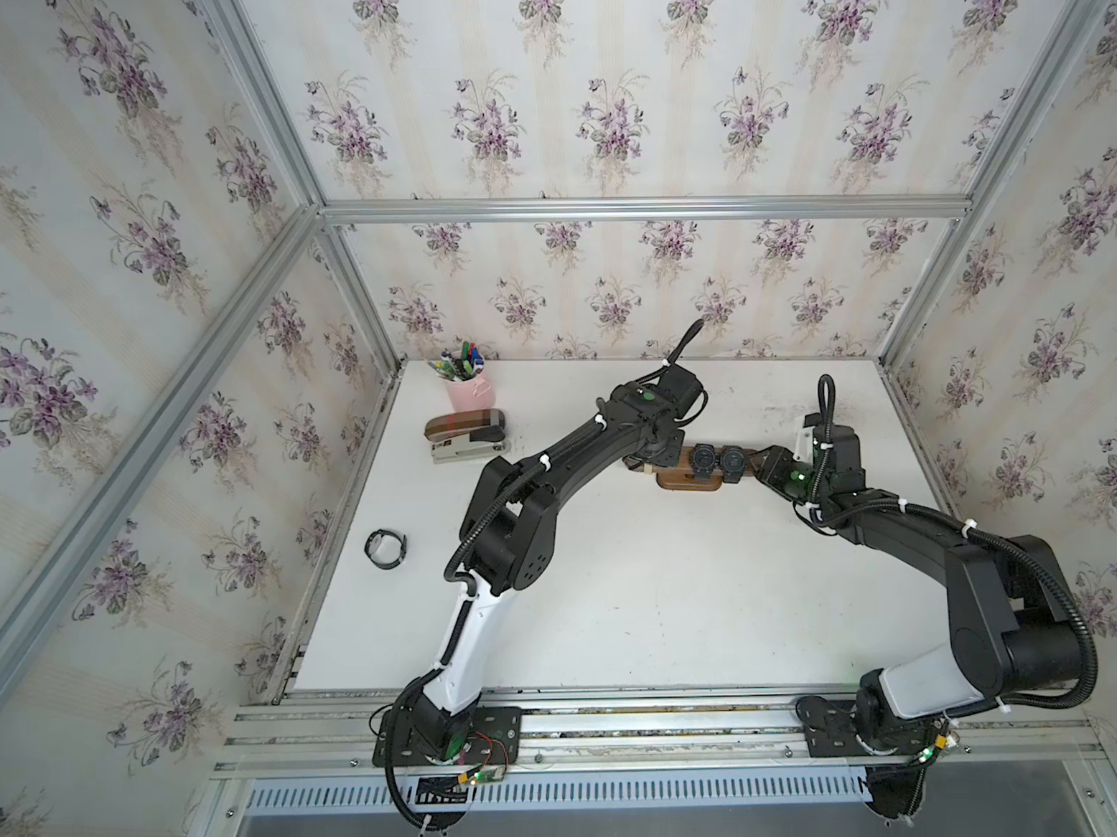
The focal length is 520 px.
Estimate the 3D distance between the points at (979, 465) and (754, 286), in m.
0.55
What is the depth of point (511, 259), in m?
1.06
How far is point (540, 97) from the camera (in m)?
0.85
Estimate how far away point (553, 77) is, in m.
0.83
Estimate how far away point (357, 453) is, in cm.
110.3
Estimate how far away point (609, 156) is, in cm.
92.3
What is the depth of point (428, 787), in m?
0.71
